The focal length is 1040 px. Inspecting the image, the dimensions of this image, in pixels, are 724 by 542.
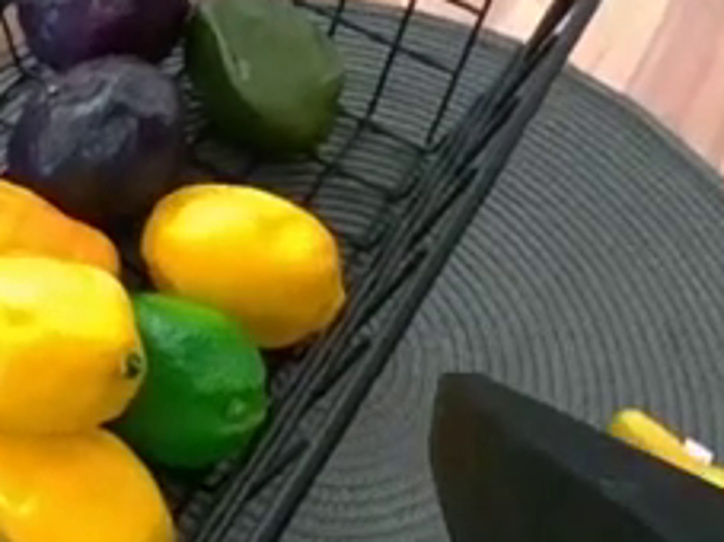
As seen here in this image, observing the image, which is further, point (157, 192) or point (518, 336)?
point (518, 336)

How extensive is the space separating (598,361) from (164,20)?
19.7 centimetres

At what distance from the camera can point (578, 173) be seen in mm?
435

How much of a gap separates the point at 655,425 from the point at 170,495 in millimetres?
158

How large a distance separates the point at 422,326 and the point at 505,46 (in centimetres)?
15.1

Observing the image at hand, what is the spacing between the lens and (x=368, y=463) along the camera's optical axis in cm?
34.4

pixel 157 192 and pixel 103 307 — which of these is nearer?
pixel 103 307

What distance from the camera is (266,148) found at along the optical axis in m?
0.400

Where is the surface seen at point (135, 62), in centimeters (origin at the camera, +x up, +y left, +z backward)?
(7.4, 7.9, -35.6)

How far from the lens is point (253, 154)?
405mm

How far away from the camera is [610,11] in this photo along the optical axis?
50.4 cm

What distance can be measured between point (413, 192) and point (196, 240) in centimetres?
10.9

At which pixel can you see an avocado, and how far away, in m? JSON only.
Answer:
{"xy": [266, 74], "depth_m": 0.392}

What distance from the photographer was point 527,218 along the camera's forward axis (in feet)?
1.368

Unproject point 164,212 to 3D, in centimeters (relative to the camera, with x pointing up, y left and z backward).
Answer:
(2.0, 6.6, -34.2)

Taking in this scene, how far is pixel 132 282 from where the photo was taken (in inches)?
13.99

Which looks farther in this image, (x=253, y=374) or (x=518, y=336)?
(x=518, y=336)

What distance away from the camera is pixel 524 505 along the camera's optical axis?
9.3 centimetres
